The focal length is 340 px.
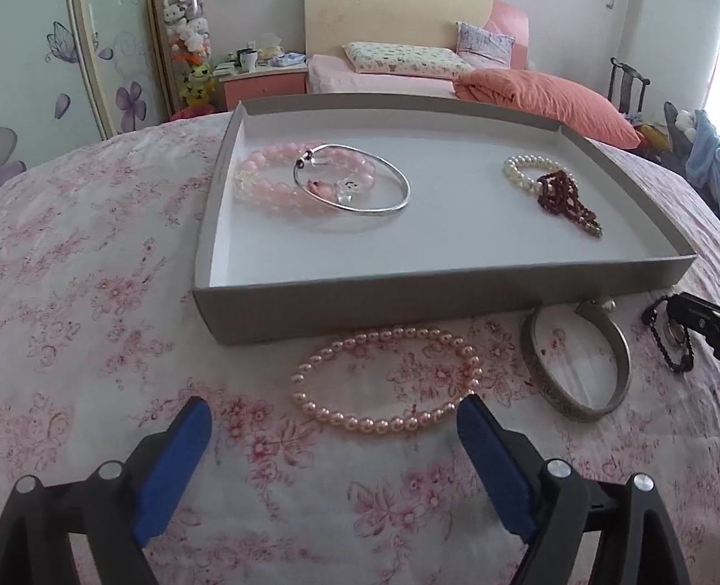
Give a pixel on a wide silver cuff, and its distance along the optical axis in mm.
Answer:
[578,365], 136 mm

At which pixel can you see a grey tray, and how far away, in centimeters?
(391, 304), 12.6 centimeters

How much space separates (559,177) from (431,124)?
0.12 meters

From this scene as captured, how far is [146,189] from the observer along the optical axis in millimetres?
206

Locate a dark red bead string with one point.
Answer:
[565,200]

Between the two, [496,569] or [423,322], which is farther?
[423,322]

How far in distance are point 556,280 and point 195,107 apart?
2.05 metres

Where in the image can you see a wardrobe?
(5, 89)

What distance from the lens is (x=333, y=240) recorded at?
0.569 feet

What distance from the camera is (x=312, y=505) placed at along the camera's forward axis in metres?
0.09

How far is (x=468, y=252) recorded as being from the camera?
0.579 ft

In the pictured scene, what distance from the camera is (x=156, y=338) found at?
0.424ft

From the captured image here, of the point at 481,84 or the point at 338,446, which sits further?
the point at 481,84

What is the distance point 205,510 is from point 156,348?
0.07 m

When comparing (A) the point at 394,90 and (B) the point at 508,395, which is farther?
(A) the point at 394,90

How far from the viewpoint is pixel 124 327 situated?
131 mm

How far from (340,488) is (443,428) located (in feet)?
0.14

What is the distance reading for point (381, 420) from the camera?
11.3cm

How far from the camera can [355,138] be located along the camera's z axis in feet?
0.83

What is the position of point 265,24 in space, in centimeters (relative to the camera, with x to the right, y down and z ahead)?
(-51.2, -159.3, 147.4)

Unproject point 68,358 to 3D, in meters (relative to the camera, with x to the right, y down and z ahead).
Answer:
(-0.139, 0.030, 0.116)

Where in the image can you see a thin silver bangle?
(389, 172)

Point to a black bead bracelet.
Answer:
(666,338)
